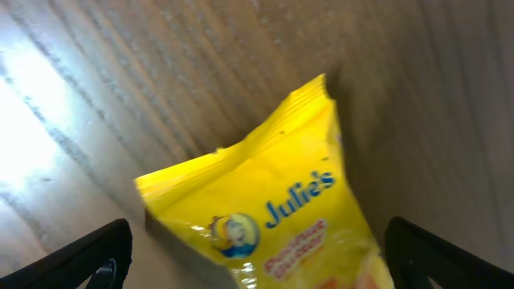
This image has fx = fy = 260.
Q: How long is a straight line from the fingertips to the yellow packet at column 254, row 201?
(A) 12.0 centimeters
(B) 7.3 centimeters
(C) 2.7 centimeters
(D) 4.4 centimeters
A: C
